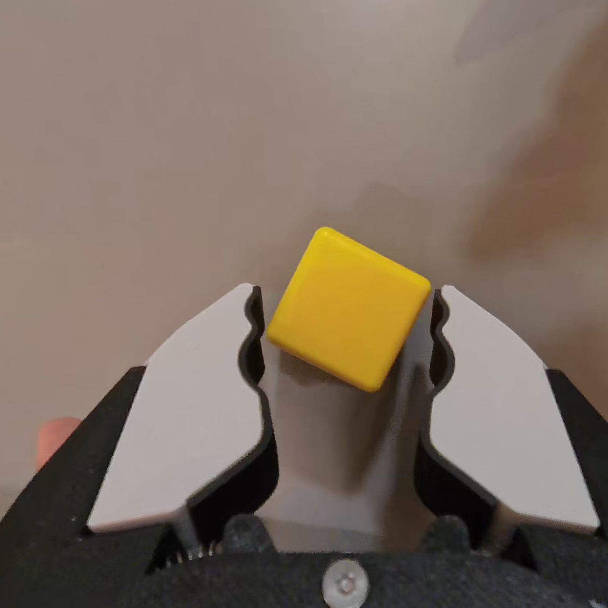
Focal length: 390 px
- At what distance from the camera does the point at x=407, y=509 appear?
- about 16.3cm
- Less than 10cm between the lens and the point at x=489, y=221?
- no
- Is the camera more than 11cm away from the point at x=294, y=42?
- yes
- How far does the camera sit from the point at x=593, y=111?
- about 15.2cm
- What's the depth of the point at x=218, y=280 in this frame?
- about 17.1cm
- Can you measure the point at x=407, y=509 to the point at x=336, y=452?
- about 4.0cm
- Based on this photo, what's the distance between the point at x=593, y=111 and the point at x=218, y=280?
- about 17.1cm
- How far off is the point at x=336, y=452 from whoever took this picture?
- about 16.6cm
